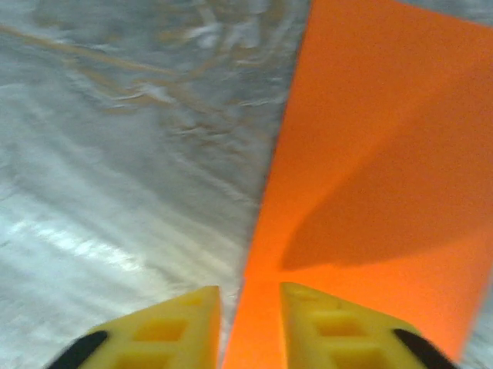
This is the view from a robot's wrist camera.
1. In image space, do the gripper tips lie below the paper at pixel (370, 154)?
Yes.
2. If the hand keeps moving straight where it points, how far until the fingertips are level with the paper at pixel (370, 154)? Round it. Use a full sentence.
The gripper's remaining advance to be level with the paper at pixel (370, 154) is 3 centimetres.
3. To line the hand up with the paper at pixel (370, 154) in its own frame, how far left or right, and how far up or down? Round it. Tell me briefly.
You'd move 4 centimetres to the right and 4 centimetres up.
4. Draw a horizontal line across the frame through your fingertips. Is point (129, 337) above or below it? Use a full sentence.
In the frame, point (129, 337) is below the fingertips.
